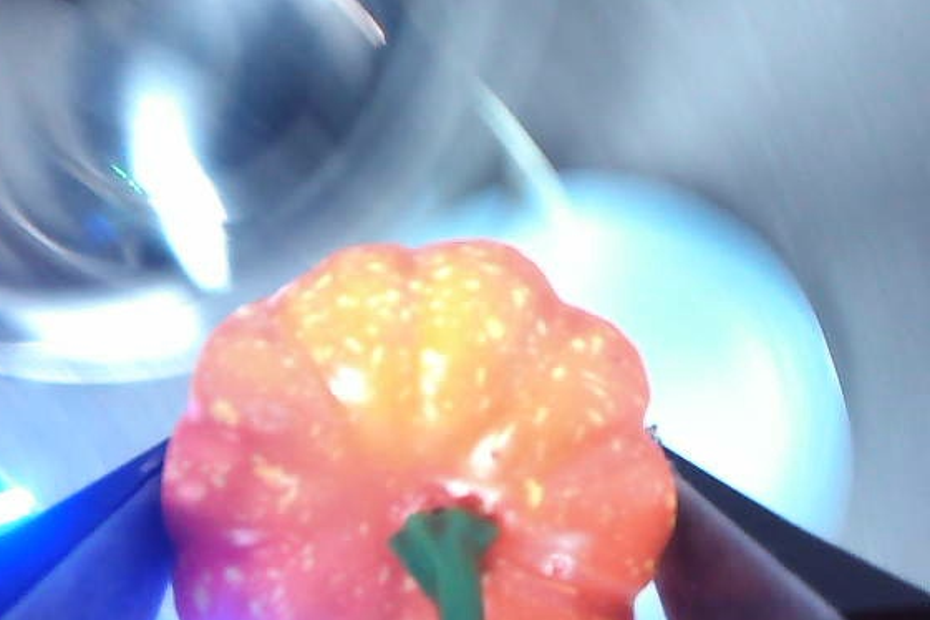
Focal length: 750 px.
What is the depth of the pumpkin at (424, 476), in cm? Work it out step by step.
Physical size ≈ 7.3 cm
Edges: (163, 476), (672, 476)
Size in the image = 672 - 163 = 509 px
Depth = focal length × physical size / size in the image = 750 × 7.3 / 509 = 10.8 cm
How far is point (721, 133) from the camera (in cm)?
32.4
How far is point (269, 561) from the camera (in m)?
0.100
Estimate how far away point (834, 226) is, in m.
0.321
